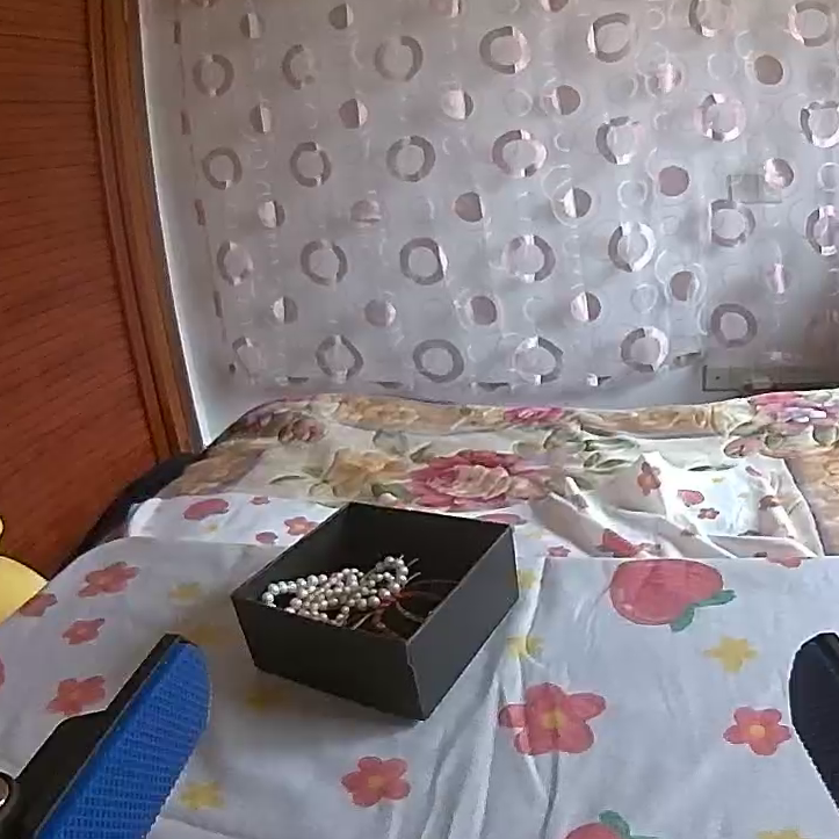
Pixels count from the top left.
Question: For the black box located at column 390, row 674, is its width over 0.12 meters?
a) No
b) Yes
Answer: b

